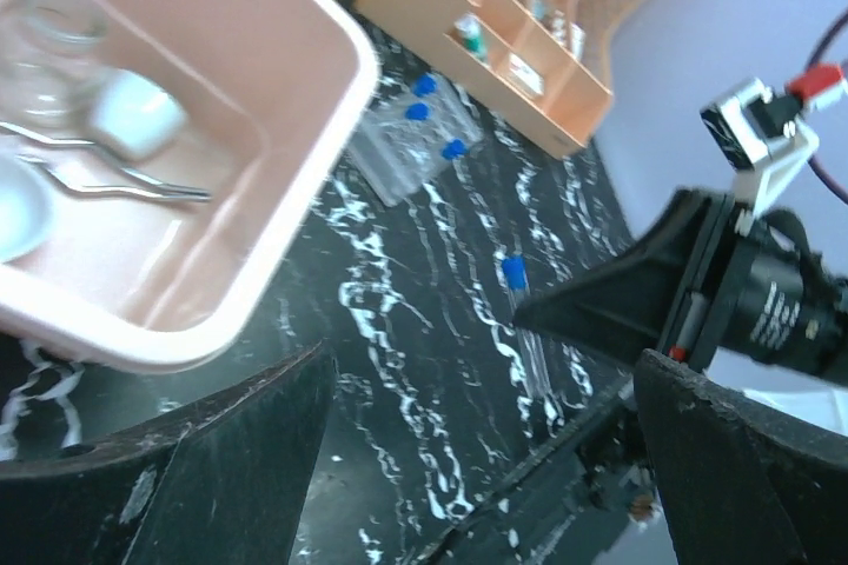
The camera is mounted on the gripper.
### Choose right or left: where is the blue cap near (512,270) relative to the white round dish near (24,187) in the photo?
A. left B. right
B. right

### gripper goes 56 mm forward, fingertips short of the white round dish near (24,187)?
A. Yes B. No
A. Yes

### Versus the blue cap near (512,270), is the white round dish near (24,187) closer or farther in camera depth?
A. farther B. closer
B. closer

